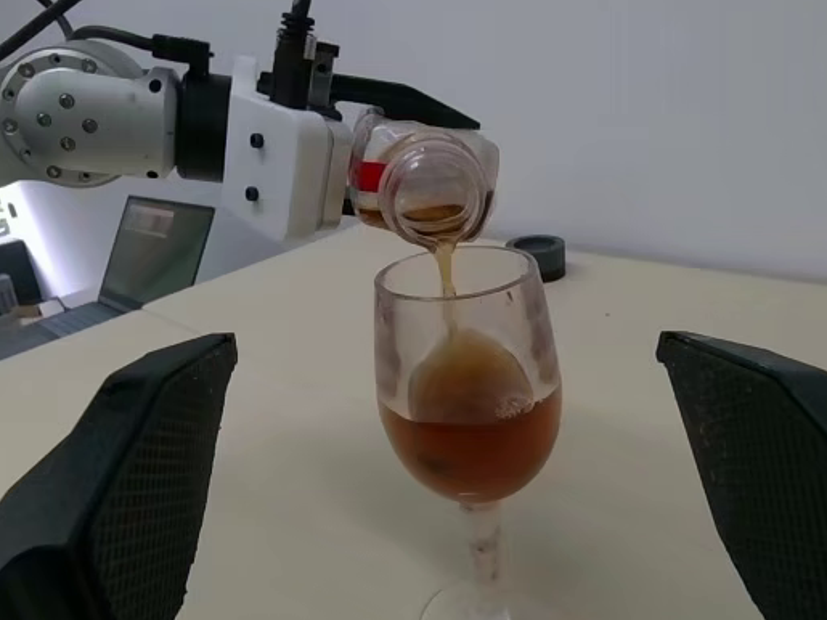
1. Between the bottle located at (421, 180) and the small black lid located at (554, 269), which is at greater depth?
The small black lid
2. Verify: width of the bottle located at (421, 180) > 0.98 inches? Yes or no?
Yes
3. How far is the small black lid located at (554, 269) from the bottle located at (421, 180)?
0.461 meters
